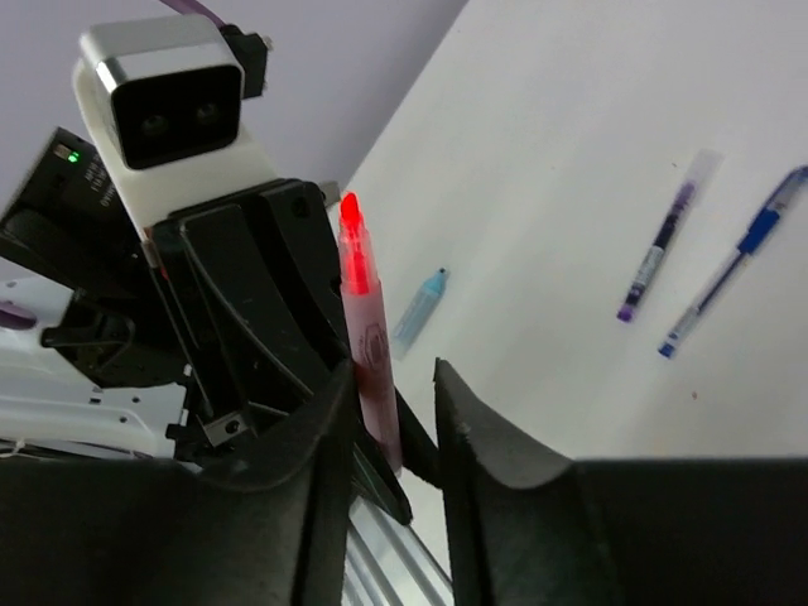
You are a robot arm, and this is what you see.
- With only the camera's flash lighting them and equally reflective surfaces, which should I tell someone will look dimmer, the pink pen @ (362, 303) or the blue pen @ (778, 202)?
- the blue pen
- Starting above the blue pen @ (778, 202), does the gripper need to move right in the image to reach the pink pen @ (362, 303)?
- no
- If pixels are streamed from the bottom row upward, does the pink pen @ (362, 303) arrive before the blue pen @ (778, 202)?
- yes
- If the gripper moved sideways into the blue pen @ (778, 202), which side of the gripper, right or left, would trail behind the contact, as the camera sees it?
- left
